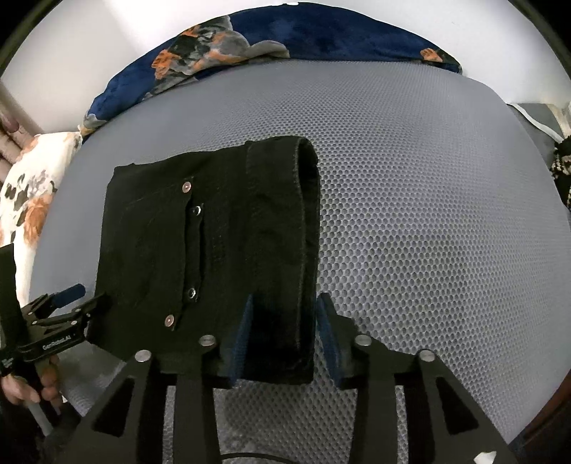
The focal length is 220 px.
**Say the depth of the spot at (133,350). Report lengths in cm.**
13.6 centimetres

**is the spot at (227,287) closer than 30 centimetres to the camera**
yep

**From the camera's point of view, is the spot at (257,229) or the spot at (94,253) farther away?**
the spot at (94,253)

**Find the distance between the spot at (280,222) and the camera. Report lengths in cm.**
13.2 centimetres

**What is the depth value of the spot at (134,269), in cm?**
16.7 centimetres

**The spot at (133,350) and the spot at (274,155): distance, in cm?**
19.0 centimetres

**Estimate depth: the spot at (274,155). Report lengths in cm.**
13.5 centimetres

